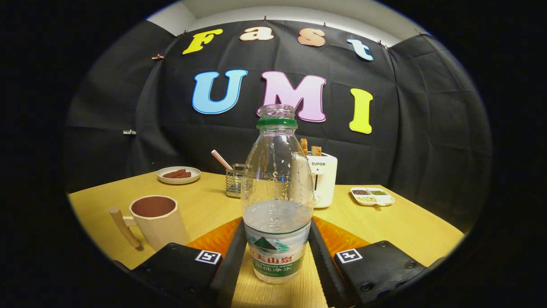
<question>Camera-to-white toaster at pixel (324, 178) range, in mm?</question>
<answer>346 mm.</answer>
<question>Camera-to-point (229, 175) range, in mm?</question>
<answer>430 mm.</answer>
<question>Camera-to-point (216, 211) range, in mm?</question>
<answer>307 mm.</answer>
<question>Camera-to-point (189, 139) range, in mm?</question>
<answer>729 mm.</answer>
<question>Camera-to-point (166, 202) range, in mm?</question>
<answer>176 mm.</answer>
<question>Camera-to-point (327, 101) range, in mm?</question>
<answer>675 mm.</answer>
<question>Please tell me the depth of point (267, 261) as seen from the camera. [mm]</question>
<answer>100 mm.</answer>
